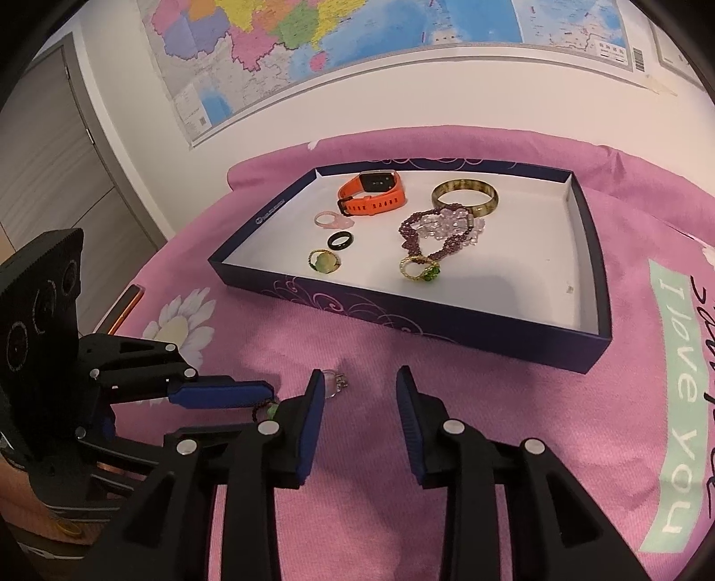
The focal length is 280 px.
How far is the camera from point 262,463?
6.1 centimetres

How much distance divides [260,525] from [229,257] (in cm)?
25.0

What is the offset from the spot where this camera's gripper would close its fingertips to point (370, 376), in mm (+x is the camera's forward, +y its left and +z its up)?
(13, -5, 1)

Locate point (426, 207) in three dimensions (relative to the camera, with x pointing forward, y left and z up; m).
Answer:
(0.232, -0.062, 0.093)

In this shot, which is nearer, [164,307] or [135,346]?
[135,346]

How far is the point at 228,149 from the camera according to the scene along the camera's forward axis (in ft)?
1.694

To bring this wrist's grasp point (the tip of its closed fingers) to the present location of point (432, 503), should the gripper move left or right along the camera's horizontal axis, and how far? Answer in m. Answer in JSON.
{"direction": "right", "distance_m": 0.030}

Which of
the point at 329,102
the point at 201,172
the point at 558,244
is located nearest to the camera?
the point at 558,244

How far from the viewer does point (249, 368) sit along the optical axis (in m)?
0.170

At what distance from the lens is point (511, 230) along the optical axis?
0.183 meters

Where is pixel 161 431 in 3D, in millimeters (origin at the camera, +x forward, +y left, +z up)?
(152, 148, -91)

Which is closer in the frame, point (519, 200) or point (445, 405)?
point (445, 405)

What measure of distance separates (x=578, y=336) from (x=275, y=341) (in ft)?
0.574

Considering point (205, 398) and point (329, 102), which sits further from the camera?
point (329, 102)

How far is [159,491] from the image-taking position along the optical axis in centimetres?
4.4

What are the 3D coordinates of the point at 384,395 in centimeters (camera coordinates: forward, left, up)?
(13.3, -1.3, -4.3)

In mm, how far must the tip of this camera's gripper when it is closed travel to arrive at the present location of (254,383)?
60

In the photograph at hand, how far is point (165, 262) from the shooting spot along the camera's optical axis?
0.363m

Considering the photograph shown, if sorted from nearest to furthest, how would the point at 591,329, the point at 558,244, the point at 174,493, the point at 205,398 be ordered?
the point at 174,493 → the point at 591,329 → the point at 205,398 → the point at 558,244

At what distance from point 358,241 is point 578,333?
0.588 ft

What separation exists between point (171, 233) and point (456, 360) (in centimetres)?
153.2

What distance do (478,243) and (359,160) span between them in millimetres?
266

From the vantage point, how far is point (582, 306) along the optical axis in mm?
123

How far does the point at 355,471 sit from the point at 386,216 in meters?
0.207

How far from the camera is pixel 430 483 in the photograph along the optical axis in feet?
0.211

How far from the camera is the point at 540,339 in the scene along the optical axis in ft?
0.336

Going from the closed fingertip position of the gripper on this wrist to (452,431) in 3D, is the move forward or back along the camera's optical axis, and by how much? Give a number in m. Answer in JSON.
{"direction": "back", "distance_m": 0.056}
